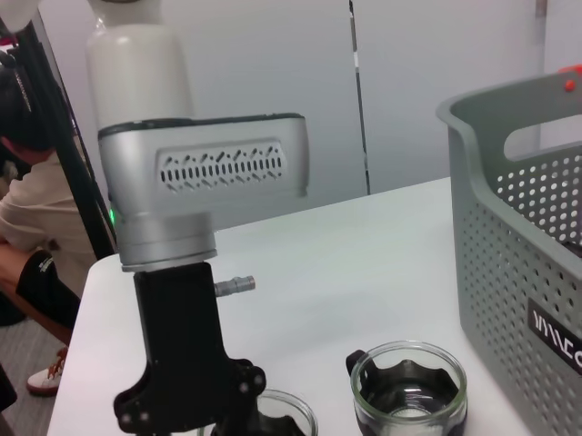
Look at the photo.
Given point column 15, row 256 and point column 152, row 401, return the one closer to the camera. I'd say point column 152, row 401.
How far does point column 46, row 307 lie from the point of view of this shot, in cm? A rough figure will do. 138cm or so.
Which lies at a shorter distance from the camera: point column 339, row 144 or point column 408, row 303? It's point column 408, row 303.
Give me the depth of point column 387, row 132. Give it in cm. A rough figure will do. It's roughly 80cm from the lens.
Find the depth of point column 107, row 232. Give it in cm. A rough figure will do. Maybe 107cm.
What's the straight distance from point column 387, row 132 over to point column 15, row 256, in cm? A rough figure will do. About 101cm.
